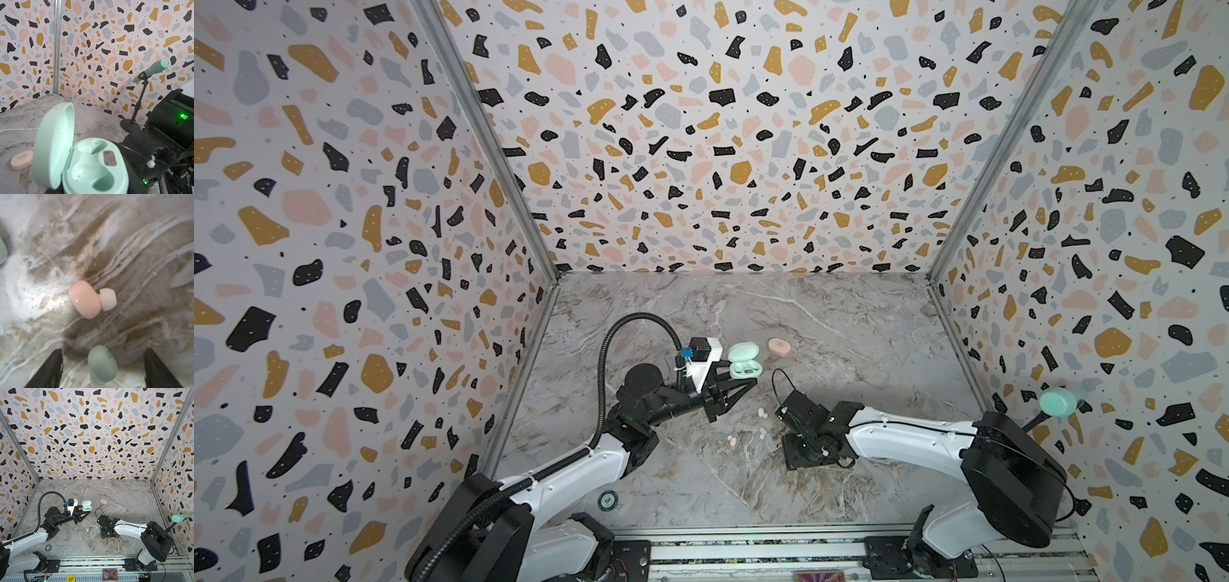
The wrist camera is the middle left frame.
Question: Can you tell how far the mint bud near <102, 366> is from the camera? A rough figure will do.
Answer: 4 inches

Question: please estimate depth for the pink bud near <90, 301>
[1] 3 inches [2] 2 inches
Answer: [1]

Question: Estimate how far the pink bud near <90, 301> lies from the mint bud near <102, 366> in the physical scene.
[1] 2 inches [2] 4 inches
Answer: [1]

